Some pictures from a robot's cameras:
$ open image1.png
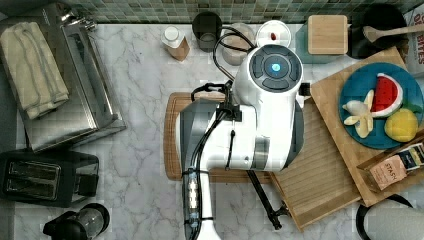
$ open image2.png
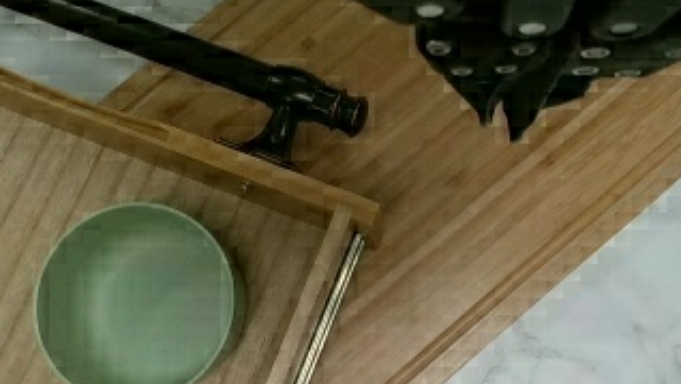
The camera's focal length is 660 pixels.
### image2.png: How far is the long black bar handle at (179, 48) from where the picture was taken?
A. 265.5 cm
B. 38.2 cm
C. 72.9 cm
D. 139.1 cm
B

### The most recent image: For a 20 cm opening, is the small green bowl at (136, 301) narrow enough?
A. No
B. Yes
B

